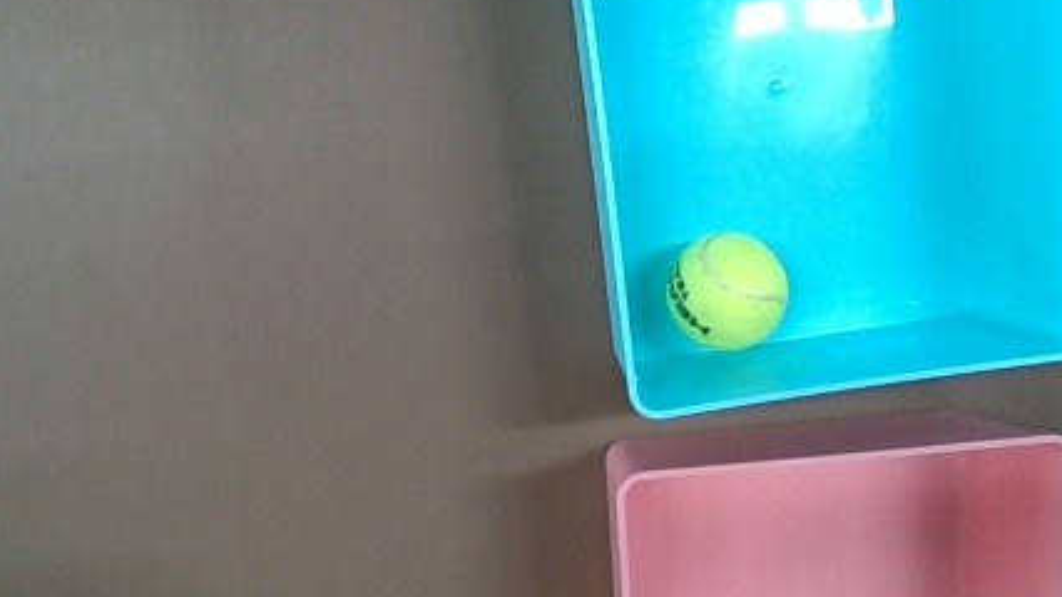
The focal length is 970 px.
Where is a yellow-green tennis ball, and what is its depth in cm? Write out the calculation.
Location: (727, 284)
Opposite edges: (667, 292), (787, 292)
Size in the image = 787 - 667 = 120 px
True size ≈ 6.4 cm
Depth = focal length · true size / size in the image = 970 · 6.4 / 120 = 51.7 cm
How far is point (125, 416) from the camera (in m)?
0.591
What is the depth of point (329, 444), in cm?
59.3
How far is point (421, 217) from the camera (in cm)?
57.0
